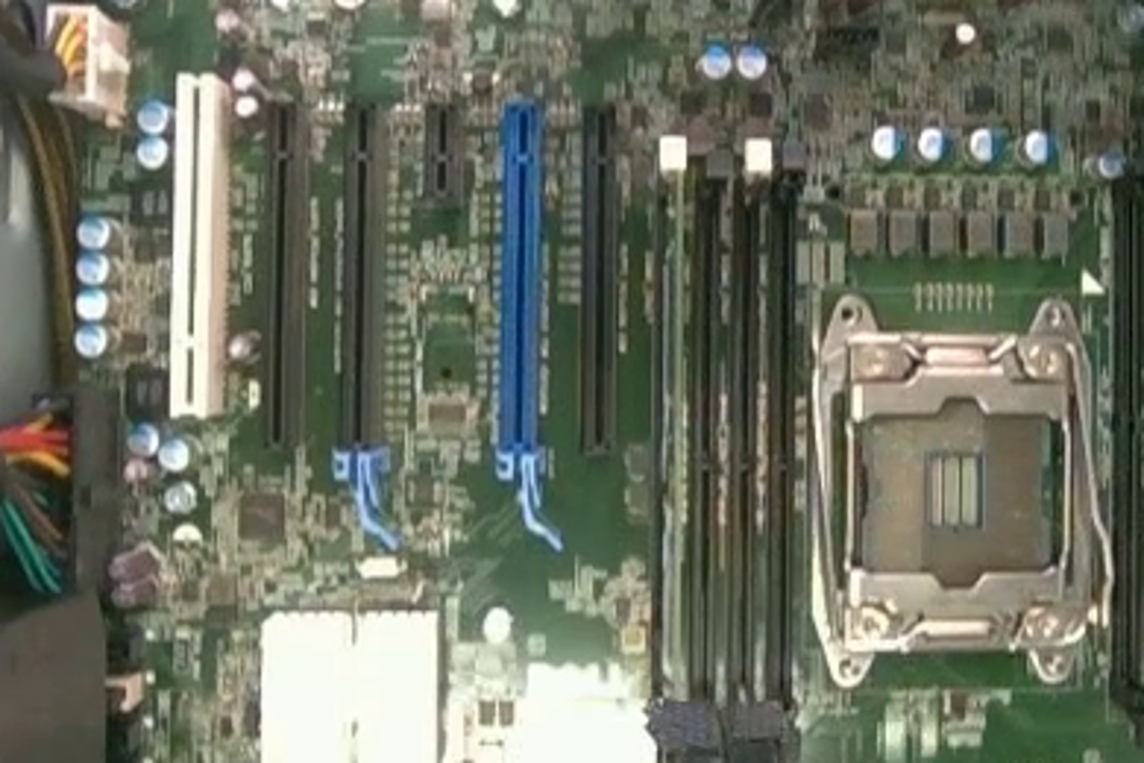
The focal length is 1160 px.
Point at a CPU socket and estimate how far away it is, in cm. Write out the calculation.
Location: (960, 532)
Opposite edges: (953, 335), (962, 649)
Apparent size = sqrt((962 - 953)^2 + (649 - 335)^2) = 314 px
True size ≈ 8.3 cm
Depth = focal length * true size / apparent size = 1160 * 8.3 / 314 = 30.7 cm
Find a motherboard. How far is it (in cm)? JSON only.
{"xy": [731, 321], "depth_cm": 30.8}
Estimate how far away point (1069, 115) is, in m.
0.316
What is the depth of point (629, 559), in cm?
30.6
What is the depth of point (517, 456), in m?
0.296
